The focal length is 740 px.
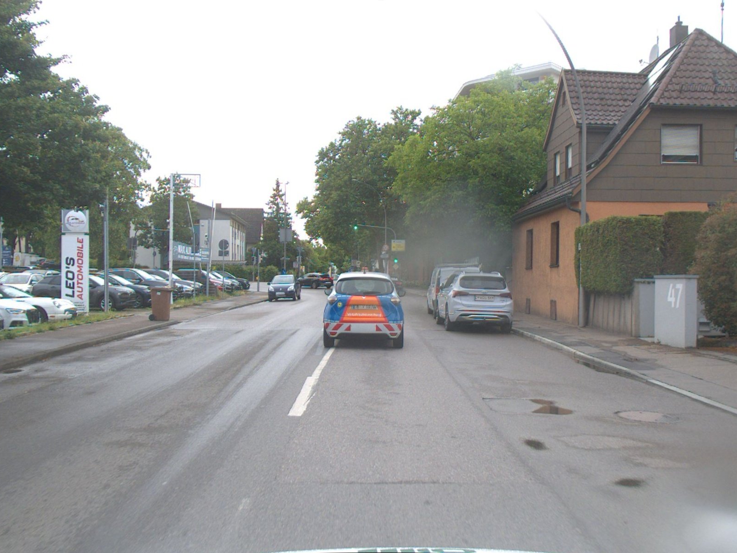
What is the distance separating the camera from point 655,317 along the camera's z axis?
17775mm

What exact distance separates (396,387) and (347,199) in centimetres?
6273

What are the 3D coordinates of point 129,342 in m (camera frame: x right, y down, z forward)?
(-5.64, 1.48, 17.60)

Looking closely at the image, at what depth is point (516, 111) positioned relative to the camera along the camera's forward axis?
32.6 metres

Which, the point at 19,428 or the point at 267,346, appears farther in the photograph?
the point at 267,346

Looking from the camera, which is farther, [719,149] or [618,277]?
[719,149]

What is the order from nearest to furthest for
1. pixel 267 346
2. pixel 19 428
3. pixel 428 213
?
1. pixel 19 428
2. pixel 267 346
3. pixel 428 213

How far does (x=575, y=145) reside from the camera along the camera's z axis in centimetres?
2571

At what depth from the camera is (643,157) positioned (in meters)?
22.5

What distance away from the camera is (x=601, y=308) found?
21308 millimetres

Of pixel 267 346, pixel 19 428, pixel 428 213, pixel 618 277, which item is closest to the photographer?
pixel 19 428

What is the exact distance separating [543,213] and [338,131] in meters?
50.0

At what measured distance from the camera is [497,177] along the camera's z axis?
32008mm

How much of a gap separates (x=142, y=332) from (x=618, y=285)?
1275cm

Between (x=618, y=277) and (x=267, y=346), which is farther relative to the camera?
(x=618, y=277)

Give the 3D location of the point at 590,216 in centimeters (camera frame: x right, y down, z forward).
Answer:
(674, -174, 2247)

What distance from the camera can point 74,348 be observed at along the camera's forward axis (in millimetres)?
15668

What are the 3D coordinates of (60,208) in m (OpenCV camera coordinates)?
(-6.00, -1.26, 14.55)

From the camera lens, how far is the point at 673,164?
22.0 meters

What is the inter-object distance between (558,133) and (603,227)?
9.46 m

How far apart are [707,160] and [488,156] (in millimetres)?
9440

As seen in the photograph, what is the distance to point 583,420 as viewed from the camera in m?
8.06

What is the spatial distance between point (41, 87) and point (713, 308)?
13.8 meters
